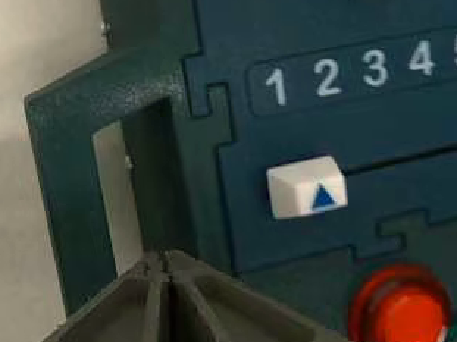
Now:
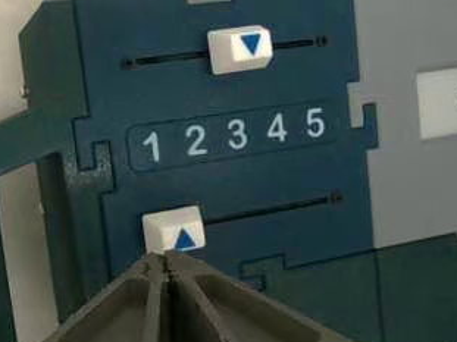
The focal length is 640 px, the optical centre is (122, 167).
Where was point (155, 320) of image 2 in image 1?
on the gripper
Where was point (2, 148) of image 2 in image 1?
moved
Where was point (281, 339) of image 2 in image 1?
on the gripper
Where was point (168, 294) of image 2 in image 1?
on the gripper
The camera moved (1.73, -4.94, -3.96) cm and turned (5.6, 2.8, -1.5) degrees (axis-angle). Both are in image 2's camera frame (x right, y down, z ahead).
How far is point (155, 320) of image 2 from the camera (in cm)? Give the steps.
In image 1: it moves with the camera, so can't triangulate
Depth by eye ≈ 9.9 cm
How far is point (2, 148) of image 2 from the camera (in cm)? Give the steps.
In image 1: it moved, so can't triangulate
Depth by eye ≈ 21.0 cm
